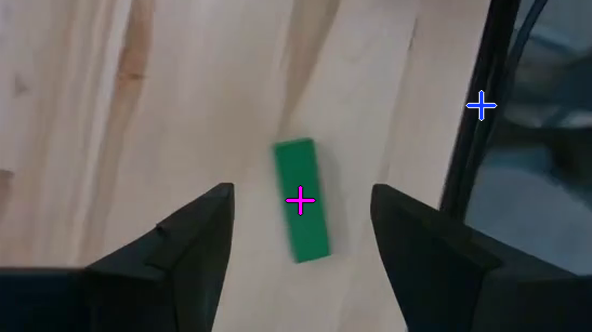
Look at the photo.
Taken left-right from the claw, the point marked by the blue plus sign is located 5 inches to the right.
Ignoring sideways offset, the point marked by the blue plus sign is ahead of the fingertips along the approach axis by 6 inches.
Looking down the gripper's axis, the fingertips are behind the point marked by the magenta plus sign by 4 inches.
